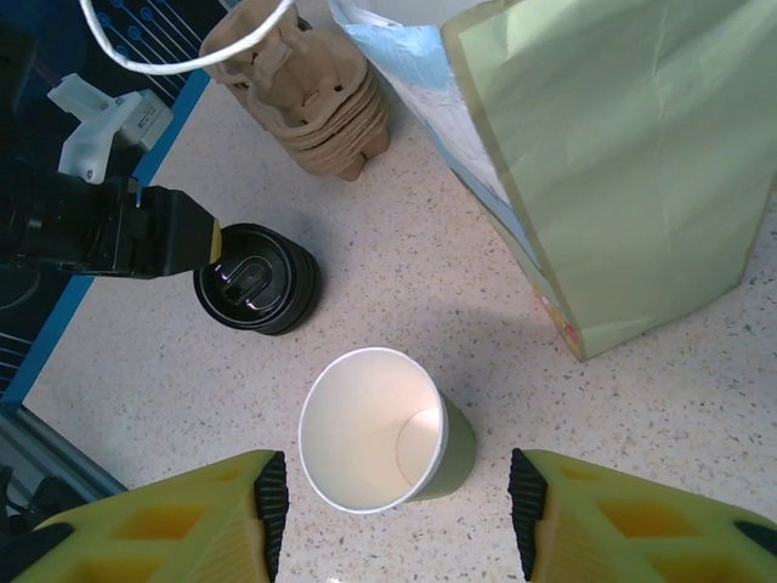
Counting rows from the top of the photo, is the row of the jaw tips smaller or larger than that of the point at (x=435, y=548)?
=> The row number is smaller for the jaw tips.
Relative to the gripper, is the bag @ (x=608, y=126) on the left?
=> Nope.
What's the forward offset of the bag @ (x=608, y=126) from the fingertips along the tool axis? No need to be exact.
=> Around 0.09 metres to go.
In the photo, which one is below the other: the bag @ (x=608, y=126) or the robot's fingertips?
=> In the photo, the robot's fingertips are below the bag @ (x=608, y=126).
